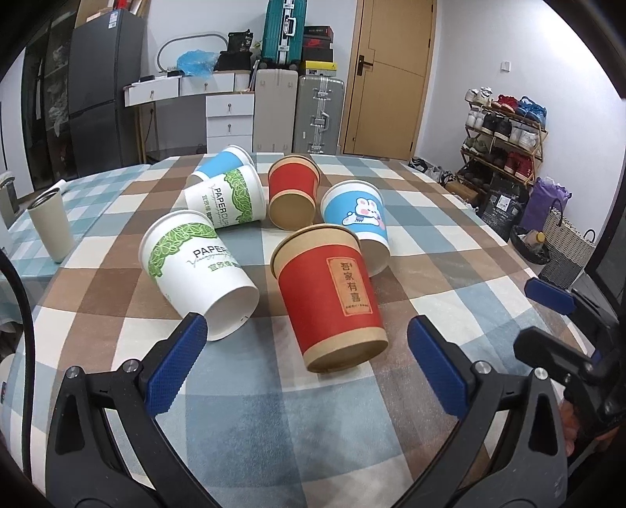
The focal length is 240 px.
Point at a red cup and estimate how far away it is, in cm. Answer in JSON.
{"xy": [331, 296], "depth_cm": 14.9}
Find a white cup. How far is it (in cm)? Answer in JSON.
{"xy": [197, 269], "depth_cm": 16.0}
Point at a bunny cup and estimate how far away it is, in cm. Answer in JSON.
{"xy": [360, 218], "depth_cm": 23.3}
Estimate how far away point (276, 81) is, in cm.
148.6
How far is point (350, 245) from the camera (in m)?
0.177
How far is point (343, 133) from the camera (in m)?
2.545
